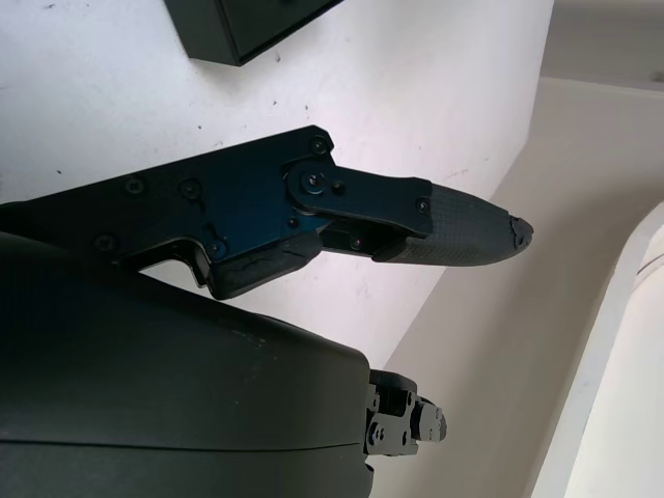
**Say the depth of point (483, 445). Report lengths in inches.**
25.6 in.

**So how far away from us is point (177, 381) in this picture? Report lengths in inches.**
2.3 in.

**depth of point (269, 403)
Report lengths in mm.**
71 mm.

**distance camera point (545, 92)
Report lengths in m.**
0.988 m.

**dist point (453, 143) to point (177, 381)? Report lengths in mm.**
543 mm.

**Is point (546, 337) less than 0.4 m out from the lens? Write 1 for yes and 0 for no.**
0

